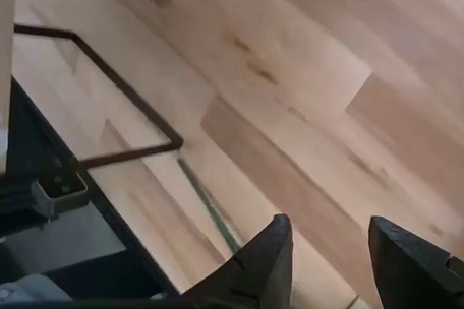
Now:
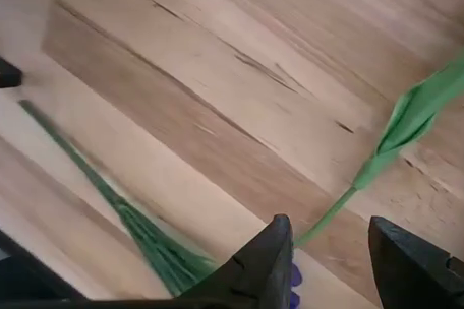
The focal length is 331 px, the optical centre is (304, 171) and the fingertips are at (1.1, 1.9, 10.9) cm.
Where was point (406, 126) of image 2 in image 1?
out of view
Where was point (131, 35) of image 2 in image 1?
[267, 126]
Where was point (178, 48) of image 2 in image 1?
[302, 142]
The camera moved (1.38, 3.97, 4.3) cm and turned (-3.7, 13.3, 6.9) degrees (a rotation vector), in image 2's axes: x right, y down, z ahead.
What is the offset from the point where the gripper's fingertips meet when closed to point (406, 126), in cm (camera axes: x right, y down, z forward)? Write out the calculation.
In image 1: out of view, so can't triangulate
Estimated depth ≈ 15.2 cm
Right of the camera = (x − centre x) × depth ÷ focal length = (406 − 304) × 15.2 ÷ 331 = 4.7 cm
Down from the camera = (y − centre y) × depth ÷ focal length = (126 − 171) × 15.2 ÷ 331 = -2.1 cm
From the fingertips = (right, down, depth) − fingertips = (4.7, -2.1, 15.2) − (1.1, 1.9, 10.9) = (3.6, -4.0, 4.3) cm
Between the fingers? no
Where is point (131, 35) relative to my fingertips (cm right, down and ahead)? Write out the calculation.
In image 1: (267, 126)
Lens distortion: small
Without the rotation = (267, 126) rotated by (3.7, -13.3, -6.9) degrees = (178, 111)
Parallax in y = 111 − 35 = 76 px
Pixels from centre = 111 − 171 = -60 px
Depth = (focal length × move down − pixels from centre × move ahead) ÷ parallax = (331 × 3.97 − (-60) × 4.3) ÷ 76 = (1314.07 − (-258)) ÷ 76 = 1572.07 ÷ 76 = 20.7 cm
Right of the camera ≈ -11.0 cm
Down from the camera ≈ -8.6 cm
From the fingertips = (right, down, depth) − fingertips = (-11.0, -8.6, 20.7) − (1.1, 1.9, 10.9) = (-12.1, -10.5, 9.8) cm
Between the fingers? no
